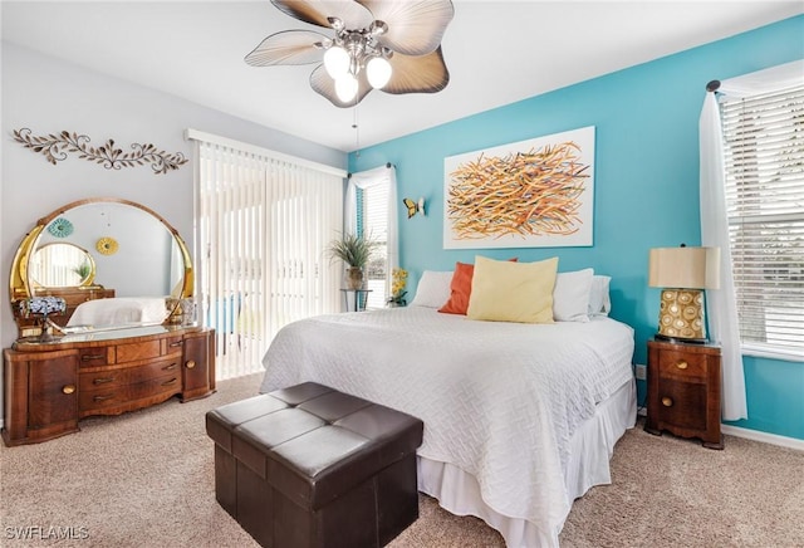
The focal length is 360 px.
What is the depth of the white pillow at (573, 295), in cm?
247.5
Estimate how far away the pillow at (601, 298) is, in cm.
265.8
